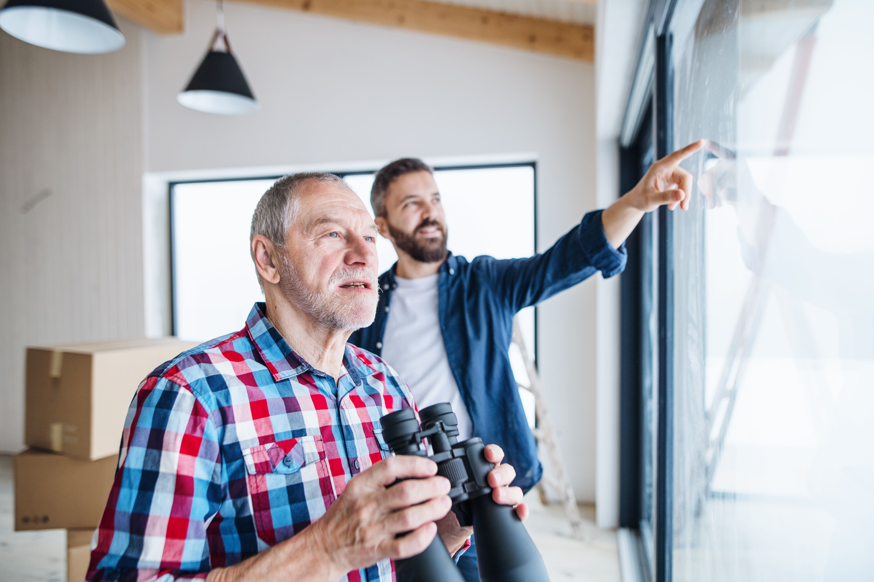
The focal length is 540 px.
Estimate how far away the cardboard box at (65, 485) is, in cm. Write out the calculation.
Opposite edges: (14, 480), (113, 480)
Real size ≈ 31.9 cm
Size in pixels = 113 − 14 = 99 px
Depth = focal length × real size / size in pixels = 540 × 31.9 / 99 = 174.0 cm
